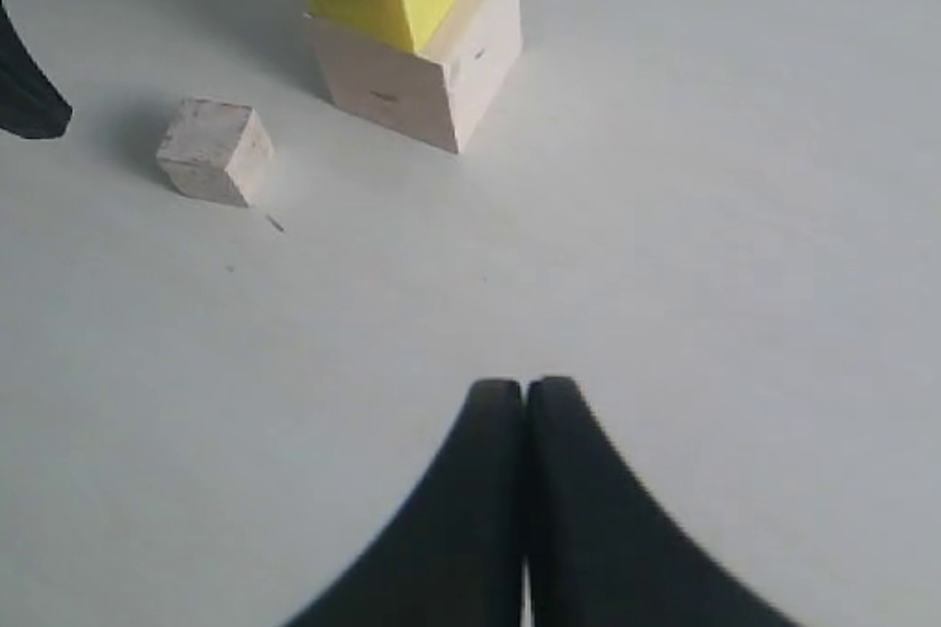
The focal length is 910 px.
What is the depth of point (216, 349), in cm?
45.2
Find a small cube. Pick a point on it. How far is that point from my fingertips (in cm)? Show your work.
Where the fingertips would meet: at (524, 449), depth ≈ 12.0 cm
Small cube: at (216, 149), depth ≈ 46.4 cm
Forward = object depth - fingertip depth = 46.4 - 12.0 = 34.4 cm
Right of the fingertips ≈ -15.1 cm
Down from the fingertips ≈ -5.6 cm
Straight-line distance = sqrt(forward^2 + right^2 + down^2) = sqrt(34.4^2 + (-15.1)^2 + (-5.6)^2) = 38.0 cm
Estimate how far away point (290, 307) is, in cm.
46.1
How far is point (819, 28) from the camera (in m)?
0.528
